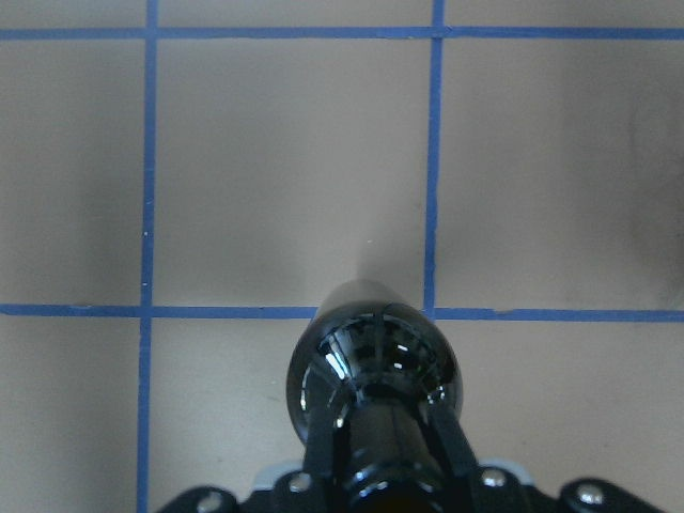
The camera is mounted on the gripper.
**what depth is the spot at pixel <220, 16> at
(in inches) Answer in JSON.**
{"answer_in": 16.6}

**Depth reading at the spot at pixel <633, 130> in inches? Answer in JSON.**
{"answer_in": 16.4}

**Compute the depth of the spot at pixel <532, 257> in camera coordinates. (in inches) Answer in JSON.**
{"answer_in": 16.5}

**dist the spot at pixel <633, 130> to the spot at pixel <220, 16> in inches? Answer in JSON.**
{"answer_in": 14.4}

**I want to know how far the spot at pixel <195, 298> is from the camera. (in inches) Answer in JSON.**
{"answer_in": 16.7}

